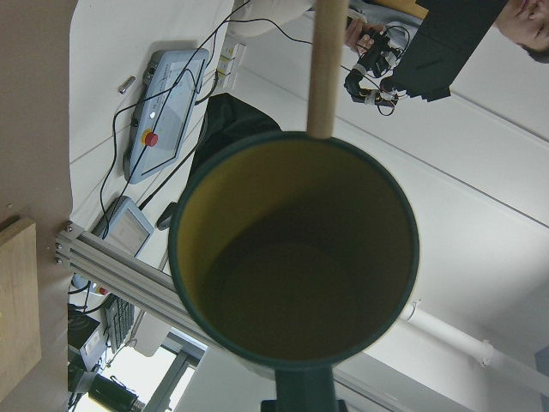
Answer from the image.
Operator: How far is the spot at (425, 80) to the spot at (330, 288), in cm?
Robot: Just about 81.7 cm.
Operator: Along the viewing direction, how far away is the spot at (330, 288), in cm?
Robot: It's about 17.8 cm away.
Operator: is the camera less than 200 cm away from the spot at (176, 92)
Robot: yes
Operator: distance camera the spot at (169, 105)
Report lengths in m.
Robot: That's 0.864 m.
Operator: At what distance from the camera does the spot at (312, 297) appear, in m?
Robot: That's 0.179 m.
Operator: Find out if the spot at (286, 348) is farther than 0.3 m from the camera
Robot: no
